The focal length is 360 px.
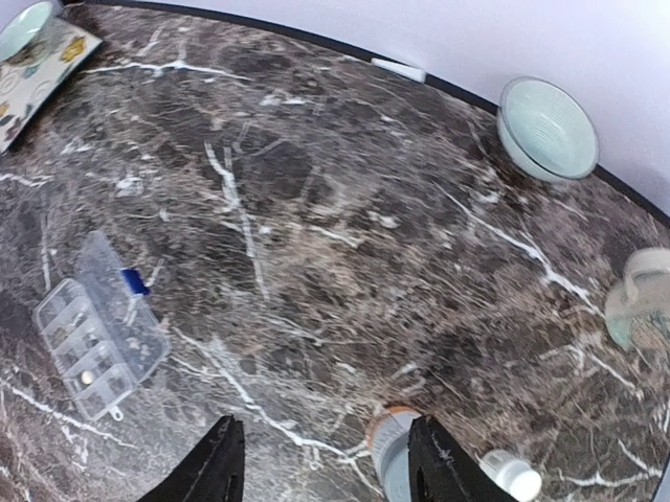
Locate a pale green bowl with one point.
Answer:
(548, 127)

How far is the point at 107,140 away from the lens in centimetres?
34.0

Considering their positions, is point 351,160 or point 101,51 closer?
point 351,160

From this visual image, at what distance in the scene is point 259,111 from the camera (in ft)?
1.13

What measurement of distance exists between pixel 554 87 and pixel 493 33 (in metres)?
0.08

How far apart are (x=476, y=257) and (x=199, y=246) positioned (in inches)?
9.86

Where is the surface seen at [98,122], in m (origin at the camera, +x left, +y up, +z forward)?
(0.266, 0.152, 0.347)

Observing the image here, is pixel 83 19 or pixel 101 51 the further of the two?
pixel 83 19

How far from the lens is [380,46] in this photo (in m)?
0.37

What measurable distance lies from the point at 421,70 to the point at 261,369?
1.162 ft

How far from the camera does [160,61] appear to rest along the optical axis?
14.46 inches

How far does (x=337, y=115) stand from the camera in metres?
0.34

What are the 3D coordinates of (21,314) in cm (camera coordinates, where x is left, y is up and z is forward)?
(33.2, -6.8, 29.1)

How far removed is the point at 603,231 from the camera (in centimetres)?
31.2

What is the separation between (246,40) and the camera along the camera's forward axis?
1.219 feet

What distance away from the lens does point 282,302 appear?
0.30 meters

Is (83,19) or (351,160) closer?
(351,160)

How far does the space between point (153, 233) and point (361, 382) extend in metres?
0.23
